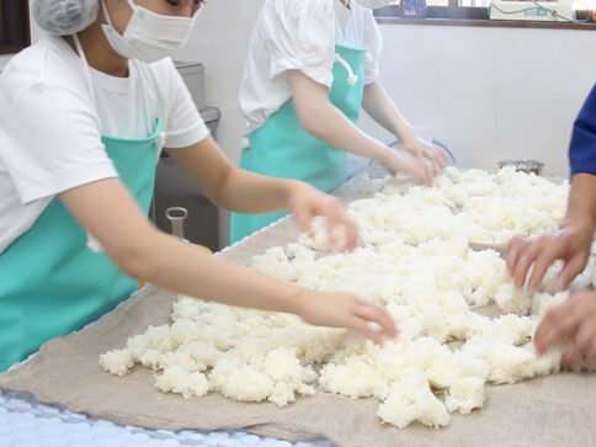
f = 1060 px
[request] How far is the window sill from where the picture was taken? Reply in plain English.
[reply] The window sill lies at roughly 12.9 ft from the camera.
